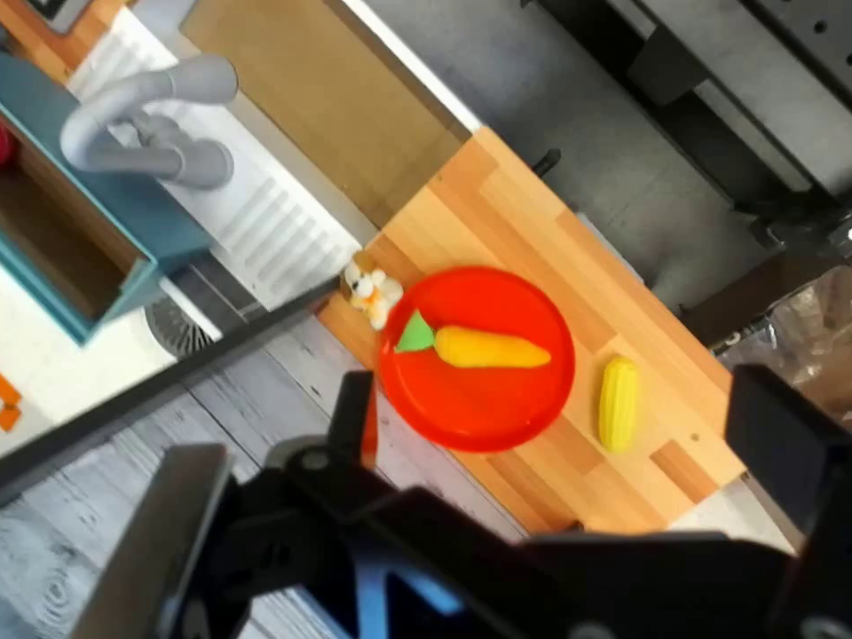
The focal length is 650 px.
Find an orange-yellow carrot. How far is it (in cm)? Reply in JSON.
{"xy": [494, 349], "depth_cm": 59.0}
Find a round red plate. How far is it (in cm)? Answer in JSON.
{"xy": [480, 413], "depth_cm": 63.4}
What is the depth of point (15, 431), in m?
0.720
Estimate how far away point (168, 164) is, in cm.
58.1
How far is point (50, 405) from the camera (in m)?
0.706
